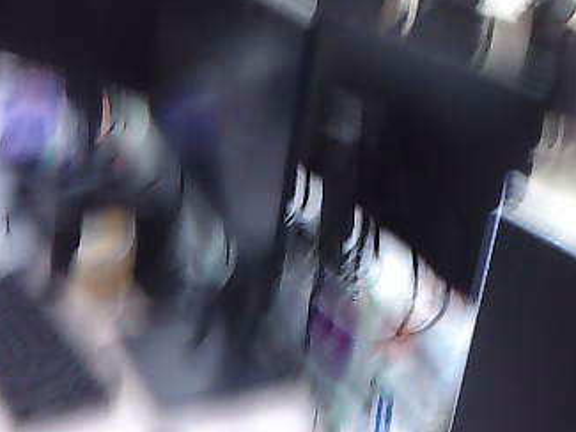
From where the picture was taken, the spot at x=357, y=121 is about 1.08 metres away.
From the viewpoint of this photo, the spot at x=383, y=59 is 1.00 metres away.
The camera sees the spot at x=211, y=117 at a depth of 1.20 metres.
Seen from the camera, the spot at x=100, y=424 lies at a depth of 1.10 metres.
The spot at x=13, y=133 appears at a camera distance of 1.74 metres.
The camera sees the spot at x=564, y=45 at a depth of 2.43 metres.
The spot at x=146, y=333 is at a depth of 1.29 metres.
